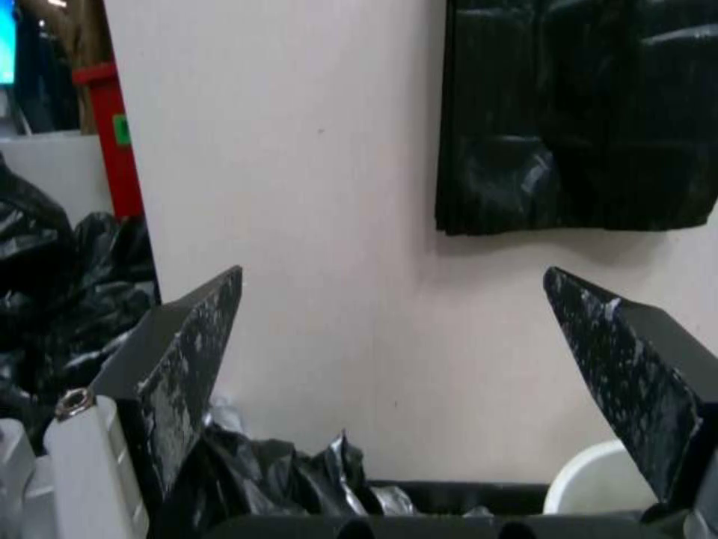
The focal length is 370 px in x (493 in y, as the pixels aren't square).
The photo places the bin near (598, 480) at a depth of 13.3in.
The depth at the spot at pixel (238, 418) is 22.9in.
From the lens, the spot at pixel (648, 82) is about 15.1in away.
